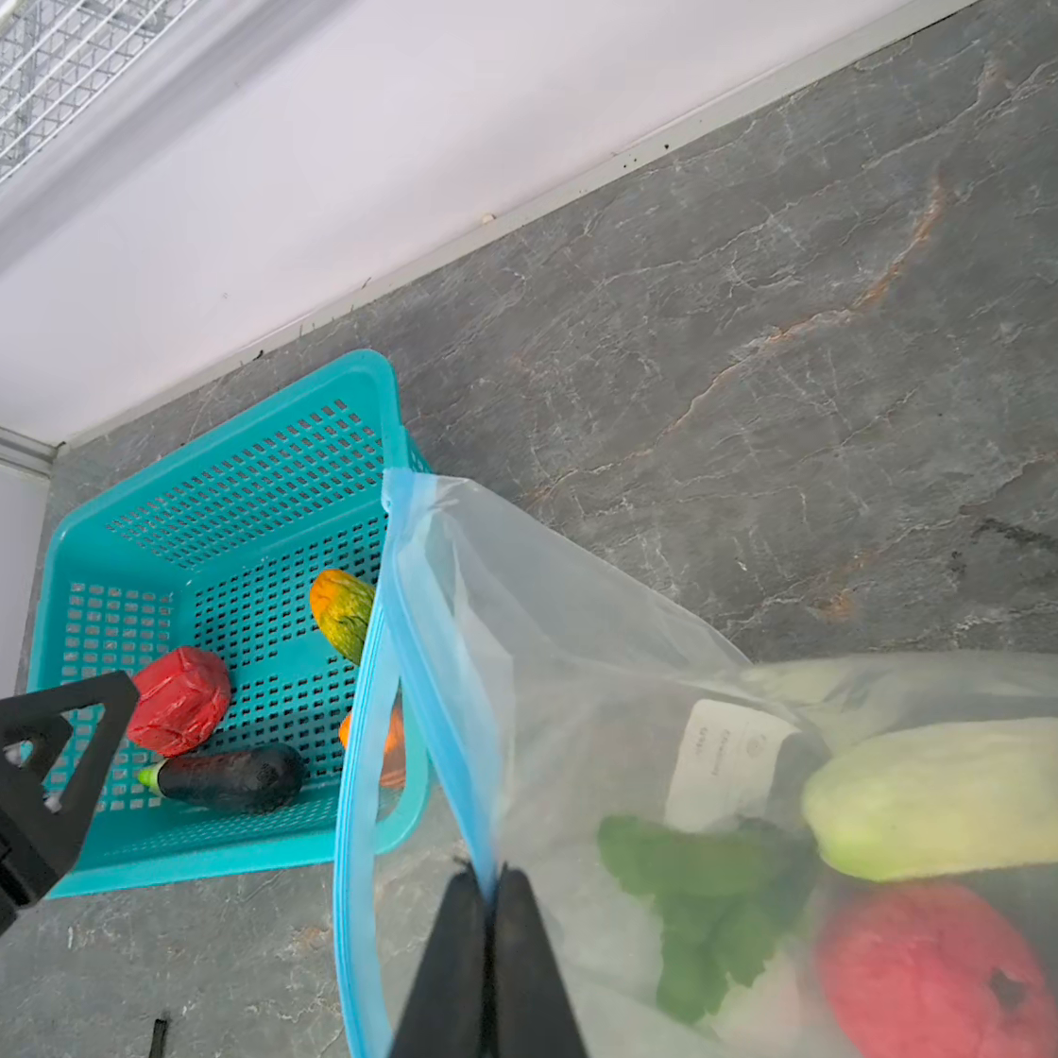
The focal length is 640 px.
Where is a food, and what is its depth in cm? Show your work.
Pixel: (924, 965)
Edges: (850, 1039), (1030, 949)
Size in pixels = sqrt((1030 - 850)^2 + (1039 - 949)^2) = 201 px
True size: about 7.1 cm
Depth = focal length * true size / size in pixels = 640 * 7.1 / 201 = 22.6 cm
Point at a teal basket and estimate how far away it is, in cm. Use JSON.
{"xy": [187, 560], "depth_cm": 55.5}
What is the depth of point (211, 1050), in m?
0.442
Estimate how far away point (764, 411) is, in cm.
36.0
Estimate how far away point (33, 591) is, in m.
0.760
